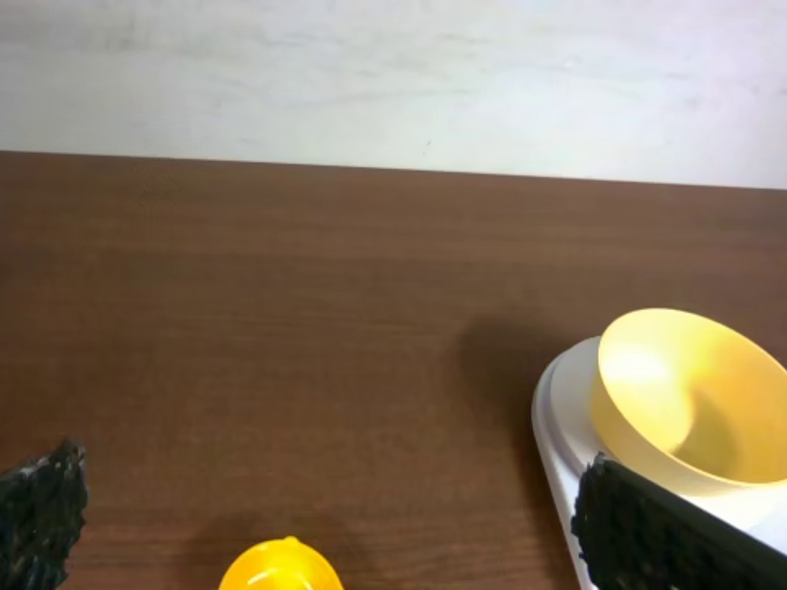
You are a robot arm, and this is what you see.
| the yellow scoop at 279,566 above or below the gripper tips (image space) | below |
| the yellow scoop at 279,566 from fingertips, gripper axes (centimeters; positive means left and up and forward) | [+3.1, -17.7, +11.7] |
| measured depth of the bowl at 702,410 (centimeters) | 34.5 |
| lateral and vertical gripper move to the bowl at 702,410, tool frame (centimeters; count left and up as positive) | [-23.7, -14.7] |
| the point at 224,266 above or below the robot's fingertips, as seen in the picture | above |
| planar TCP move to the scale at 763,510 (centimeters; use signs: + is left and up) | [-25.2, -18.0] |
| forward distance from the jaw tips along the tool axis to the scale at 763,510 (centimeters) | 15.6 |
